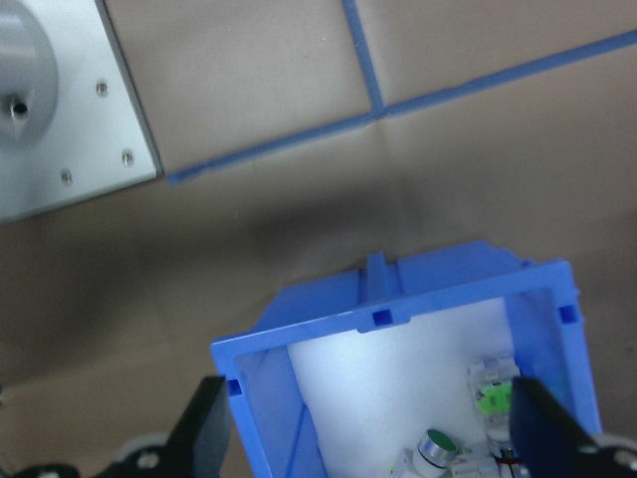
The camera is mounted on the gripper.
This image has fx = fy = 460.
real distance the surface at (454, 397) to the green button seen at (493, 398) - 3.0 cm.
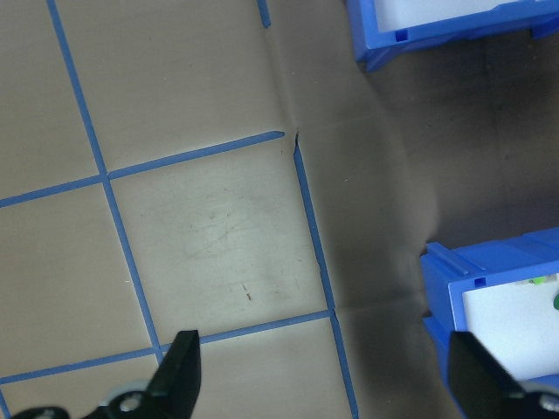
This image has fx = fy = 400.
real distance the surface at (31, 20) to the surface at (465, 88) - 51.5 cm.
